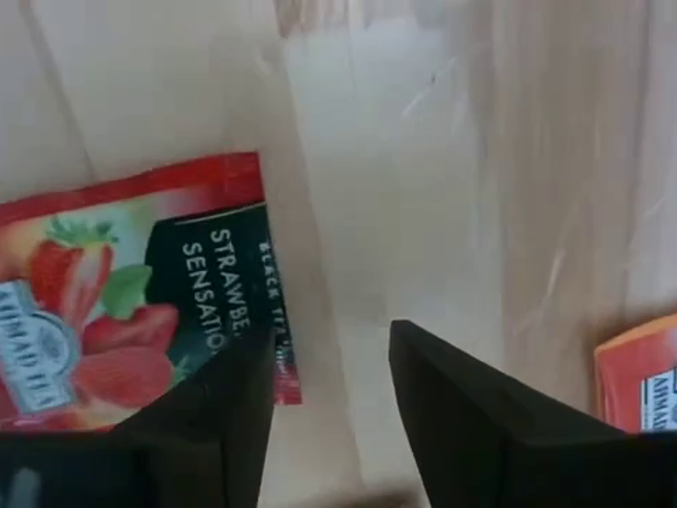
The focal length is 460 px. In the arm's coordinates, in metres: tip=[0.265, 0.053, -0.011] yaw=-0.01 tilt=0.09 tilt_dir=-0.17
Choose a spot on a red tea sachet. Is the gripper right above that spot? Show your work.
Red tea sachet: pixel (90, 332)
Spot straight below the gripper: (329, 320)
Offset right in the image ≈ -0.056 m
Offset up in the image ≈ 0.002 m
Image right, in the arm's axes = (cos(yaw), sin(yaw)) = (cos(-0.01), sin(-0.01)) = (1.000, -0.010)
Image up, in the arm's axes = (-sin(yaw), cos(yaw)) = (0.010, 1.000)
Move = offset right · image right + offset up · image up = -0.056 · (1.000, -0.010) + 0.002 · (0.010, 1.000) = (-0.056, 0.003) m
Goal = tip + move = (0.265, 0.053) + (-0.056, 0.003) = (0.209, 0.056) m
Length of the move = √((-0.056)² + 0.003²) = 0.056 m
Lined up (within 0.02 m)? 0.056 ≥ 0.02, so no
